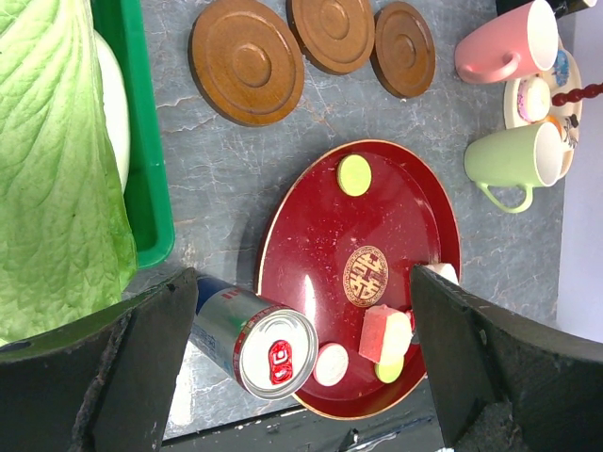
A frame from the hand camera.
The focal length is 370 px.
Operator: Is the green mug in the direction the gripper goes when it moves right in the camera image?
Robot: yes
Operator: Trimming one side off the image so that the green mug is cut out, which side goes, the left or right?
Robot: right
